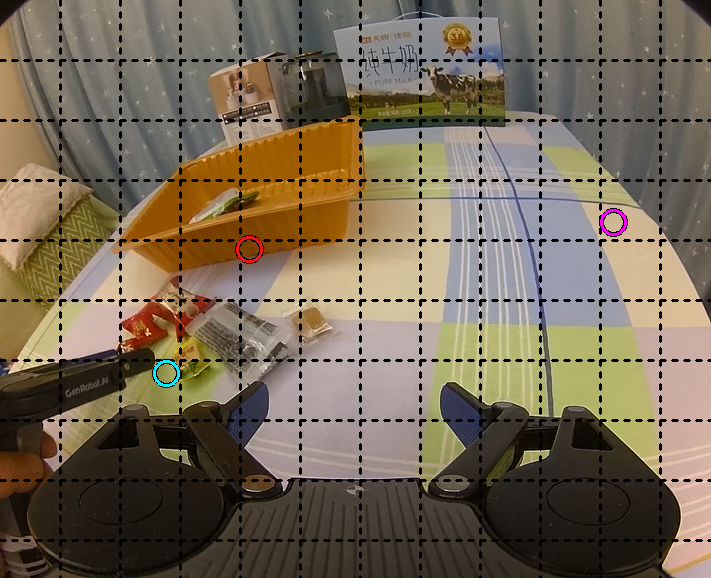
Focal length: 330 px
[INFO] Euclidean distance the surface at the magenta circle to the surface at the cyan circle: 442 millimetres
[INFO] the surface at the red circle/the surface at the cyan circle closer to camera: the surface at the cyan circle
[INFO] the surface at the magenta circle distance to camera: 257 millimetres
